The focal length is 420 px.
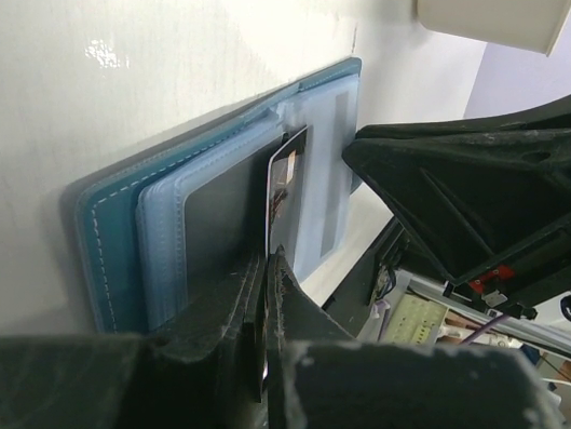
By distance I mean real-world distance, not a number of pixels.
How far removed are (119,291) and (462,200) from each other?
14.6cm

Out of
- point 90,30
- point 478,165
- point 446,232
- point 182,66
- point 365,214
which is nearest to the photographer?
point 90,30

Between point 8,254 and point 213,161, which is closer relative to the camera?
point 8,254

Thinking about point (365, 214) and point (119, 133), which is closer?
point (119, 133)

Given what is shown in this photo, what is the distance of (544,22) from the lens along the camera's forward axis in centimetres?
21.6

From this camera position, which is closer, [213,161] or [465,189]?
[213,161]

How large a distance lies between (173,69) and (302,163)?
2.85 inches

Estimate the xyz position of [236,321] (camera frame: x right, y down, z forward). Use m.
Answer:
(-0.010, 0.021, 0.085)

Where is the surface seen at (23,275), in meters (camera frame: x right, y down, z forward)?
(-0.056, 0.013, 0.088)

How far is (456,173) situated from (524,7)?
10.6 cm

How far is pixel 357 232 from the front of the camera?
334mm

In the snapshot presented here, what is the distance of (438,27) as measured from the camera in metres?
0.25

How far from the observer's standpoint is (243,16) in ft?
0.40

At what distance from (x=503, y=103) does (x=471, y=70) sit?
14.5cm

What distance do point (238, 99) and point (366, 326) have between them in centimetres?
45.6

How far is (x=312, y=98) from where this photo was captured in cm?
15.9

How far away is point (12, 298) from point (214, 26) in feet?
0.27

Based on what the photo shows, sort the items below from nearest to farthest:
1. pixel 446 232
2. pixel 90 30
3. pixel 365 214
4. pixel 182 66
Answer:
1. pixel 90 30
2. pixel 182 66
3. pixel 446 232
4. pixel 365 214

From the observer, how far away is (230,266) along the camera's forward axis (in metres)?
0.14

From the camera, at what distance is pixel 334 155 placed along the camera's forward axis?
194 mm

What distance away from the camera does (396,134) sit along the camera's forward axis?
0.20 metres

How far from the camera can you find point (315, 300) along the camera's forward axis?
29.9cm

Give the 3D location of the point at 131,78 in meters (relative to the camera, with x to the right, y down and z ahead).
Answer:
(-0.035, -0.031, 0.095)
